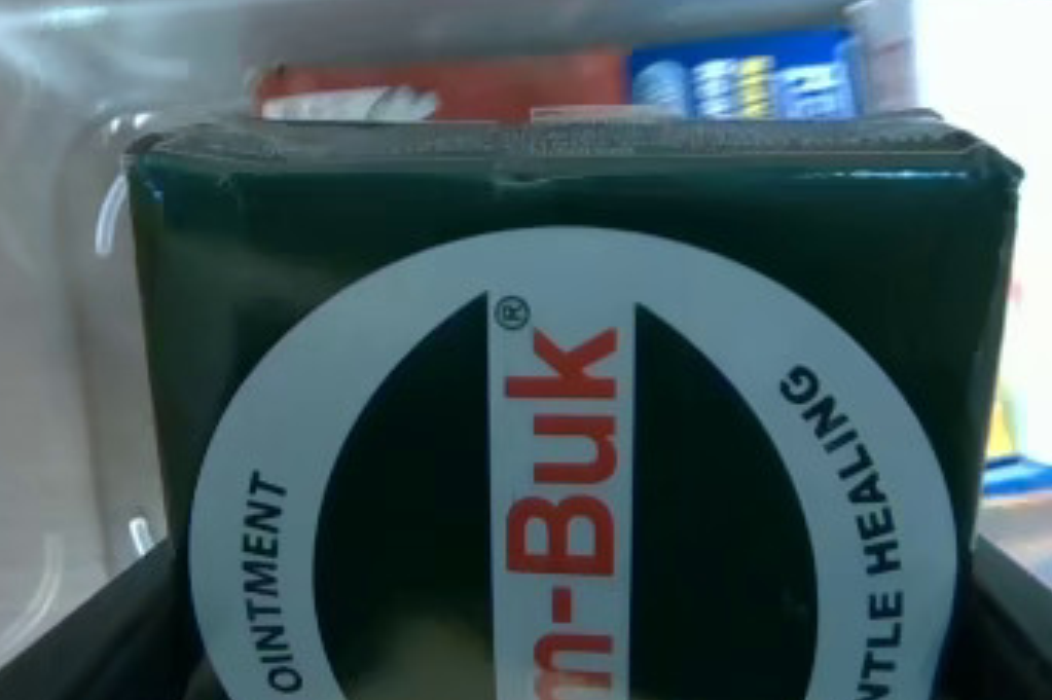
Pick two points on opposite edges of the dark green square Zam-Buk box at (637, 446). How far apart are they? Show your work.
True size: about 5.8 cm
Edge pixels: (163, 448), (983, 445)
Size in the image = sqrt((983 - 163)^2 + (448 - 445)^2) = 820 px
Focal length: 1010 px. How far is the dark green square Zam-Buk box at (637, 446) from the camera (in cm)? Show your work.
Distance from the camera = focal length * true size / size in the image = 1010 * 5.8 / 820 = 7.1 cm
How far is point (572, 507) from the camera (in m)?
0.071
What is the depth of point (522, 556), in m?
0.072
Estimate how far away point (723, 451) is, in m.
0.070
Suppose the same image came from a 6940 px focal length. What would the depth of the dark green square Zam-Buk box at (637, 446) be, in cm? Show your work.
Distance from the camera = focal length * true size / size in the image = 6940 * 5.8 / 820 = 49.1 cm
